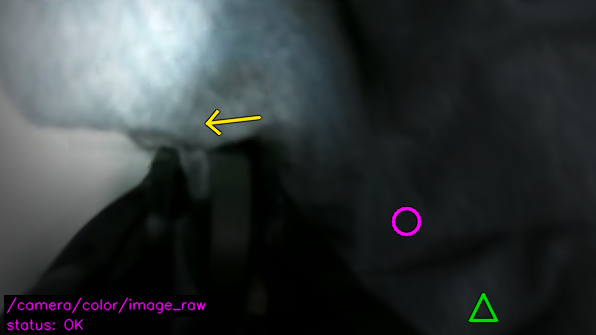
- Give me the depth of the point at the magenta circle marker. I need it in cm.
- Somewhere near 12.0 cm.
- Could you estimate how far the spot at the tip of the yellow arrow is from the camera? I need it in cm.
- It's about 10.5 cm away.
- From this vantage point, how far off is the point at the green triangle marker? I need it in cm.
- 12.2 cm, roughly.
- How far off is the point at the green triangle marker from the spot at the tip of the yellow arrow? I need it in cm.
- That's roughly 8.1 cm.
